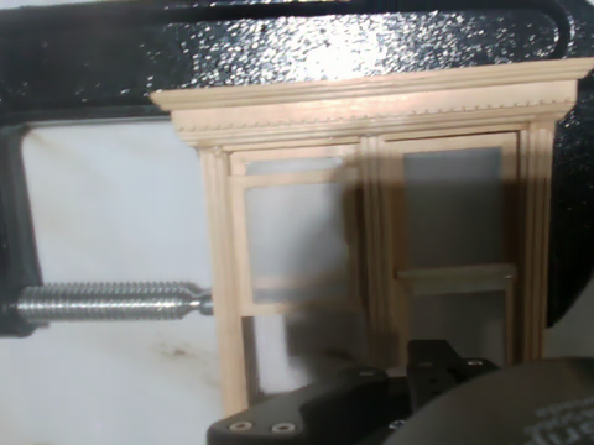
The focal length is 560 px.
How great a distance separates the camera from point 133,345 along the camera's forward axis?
26.8 cm

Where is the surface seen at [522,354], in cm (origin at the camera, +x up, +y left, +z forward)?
(-5.4, -9.3, 22.4)

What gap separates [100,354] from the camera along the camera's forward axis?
0.886 feet

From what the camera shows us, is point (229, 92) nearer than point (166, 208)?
Yes

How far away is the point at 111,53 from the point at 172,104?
1.55 inches

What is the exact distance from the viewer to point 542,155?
21.1 cm

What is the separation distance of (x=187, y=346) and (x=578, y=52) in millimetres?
211

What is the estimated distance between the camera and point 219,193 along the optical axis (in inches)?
8.97

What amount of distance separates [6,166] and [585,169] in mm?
241

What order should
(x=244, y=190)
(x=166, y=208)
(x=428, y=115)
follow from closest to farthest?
(x=428, y=115) < (x=244, y=190) < (x=166, y=208)

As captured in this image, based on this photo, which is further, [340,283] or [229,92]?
[340,283]

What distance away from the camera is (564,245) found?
8.92 inches

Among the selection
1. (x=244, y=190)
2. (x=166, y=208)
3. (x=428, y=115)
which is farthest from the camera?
(x=166, y=208)

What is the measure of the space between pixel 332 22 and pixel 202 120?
6.4 centimetres

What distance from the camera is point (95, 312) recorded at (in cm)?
24.7

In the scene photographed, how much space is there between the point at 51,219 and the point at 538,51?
219 mm

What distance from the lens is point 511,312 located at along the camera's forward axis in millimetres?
226

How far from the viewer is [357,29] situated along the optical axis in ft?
0.720

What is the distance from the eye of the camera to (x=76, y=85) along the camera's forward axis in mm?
233

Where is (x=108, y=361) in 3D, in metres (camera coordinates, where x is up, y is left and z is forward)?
(-0.066, 0.088, 0.271)

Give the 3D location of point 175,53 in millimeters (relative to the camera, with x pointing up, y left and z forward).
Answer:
(67, 48, 227)

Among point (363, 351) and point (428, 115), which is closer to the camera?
point (428, 115)

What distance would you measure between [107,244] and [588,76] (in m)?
0.216
